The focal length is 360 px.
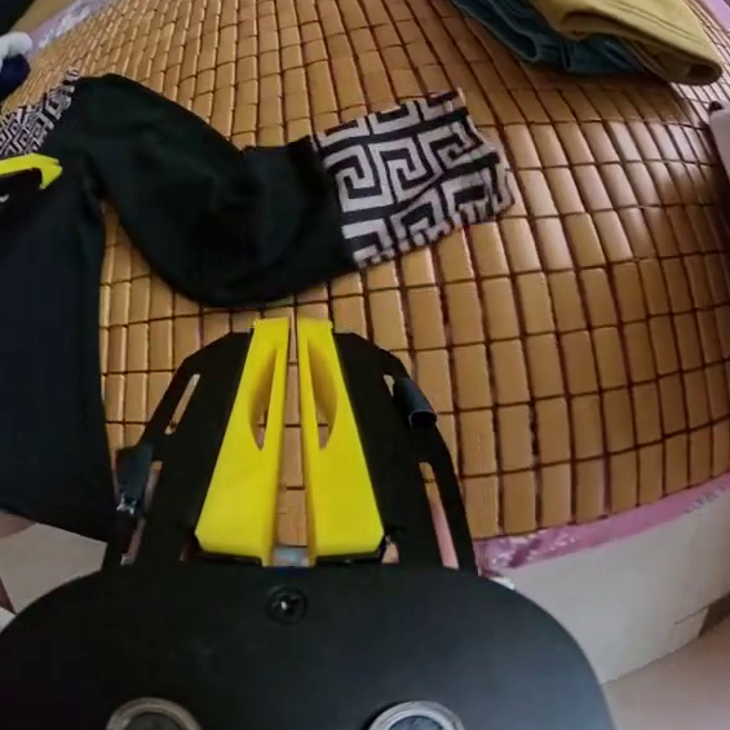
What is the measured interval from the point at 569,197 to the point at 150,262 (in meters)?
0.34

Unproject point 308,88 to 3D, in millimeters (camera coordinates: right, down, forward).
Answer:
(-42, -251, 267)

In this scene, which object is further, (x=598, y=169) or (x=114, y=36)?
(x=114, y=36)

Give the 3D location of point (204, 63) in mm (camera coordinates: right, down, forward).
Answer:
(-162, -330, 281)

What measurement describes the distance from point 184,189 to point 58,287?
0.544 feet

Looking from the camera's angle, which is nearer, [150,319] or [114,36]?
[150,319]

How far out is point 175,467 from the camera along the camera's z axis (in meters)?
0.07

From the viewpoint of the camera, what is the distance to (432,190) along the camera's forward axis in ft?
0.78

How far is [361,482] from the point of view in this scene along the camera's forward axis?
0.07 m

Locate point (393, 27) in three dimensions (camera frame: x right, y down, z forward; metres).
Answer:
(0.048, -0.329, 0.265)

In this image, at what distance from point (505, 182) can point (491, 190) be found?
1.3 cm

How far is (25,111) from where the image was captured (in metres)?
0.31

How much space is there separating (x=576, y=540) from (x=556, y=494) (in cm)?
5.6

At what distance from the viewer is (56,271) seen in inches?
10.42

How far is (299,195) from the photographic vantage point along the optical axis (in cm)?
24.9

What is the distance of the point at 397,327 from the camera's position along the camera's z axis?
238 mm

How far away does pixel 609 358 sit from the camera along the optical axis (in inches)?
8.84

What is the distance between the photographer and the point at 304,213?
0.25m

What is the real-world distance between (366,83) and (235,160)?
0.14m

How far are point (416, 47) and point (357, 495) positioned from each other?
375mm
